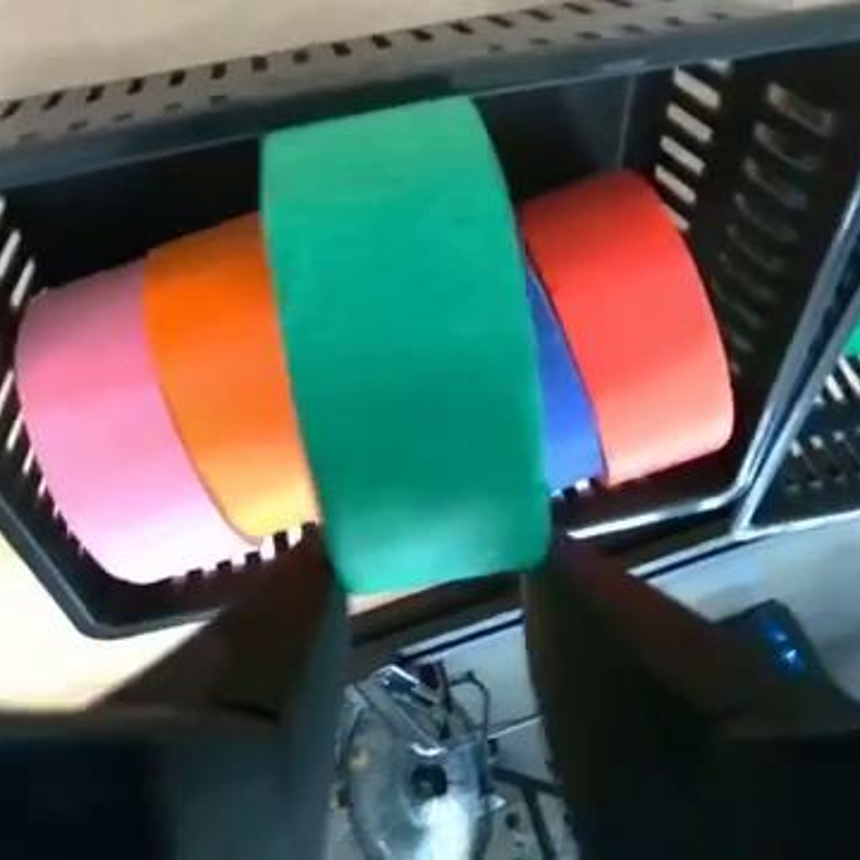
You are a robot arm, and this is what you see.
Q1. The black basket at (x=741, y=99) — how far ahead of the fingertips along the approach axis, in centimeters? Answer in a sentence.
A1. Along the gripper's pointing direction, the black basket at (x=741, y=99) lies ahead of the fingertips by 5.1 centimeters.

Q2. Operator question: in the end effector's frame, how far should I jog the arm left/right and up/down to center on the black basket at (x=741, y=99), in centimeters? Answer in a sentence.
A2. To center the black basket at (x=741, y=99) on the tool axis, the gripper moves 5.5 centimeters to the right and 6.2 centimeters up.

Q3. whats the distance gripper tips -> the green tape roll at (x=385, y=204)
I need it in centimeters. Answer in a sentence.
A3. The Euclidean distance from the gripper fingertips to the green tape roll at (x=385, y=204) is 5.1 centimeters.

